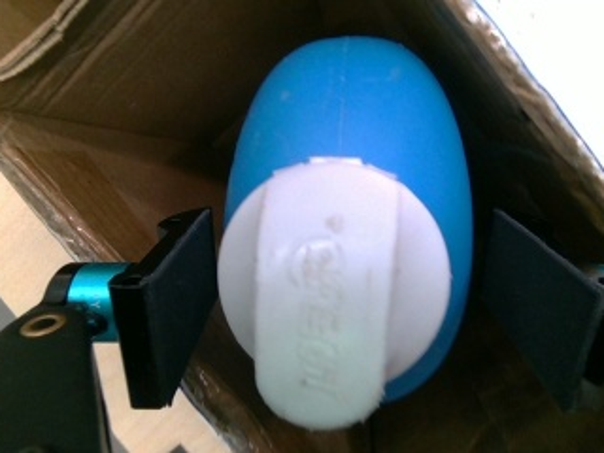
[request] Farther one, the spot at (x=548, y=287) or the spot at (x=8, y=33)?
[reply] the spot at (x=8, y=33)
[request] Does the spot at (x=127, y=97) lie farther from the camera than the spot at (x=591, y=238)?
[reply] yes
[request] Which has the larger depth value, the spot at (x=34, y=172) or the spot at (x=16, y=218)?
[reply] the spot at (x=16, y=218)
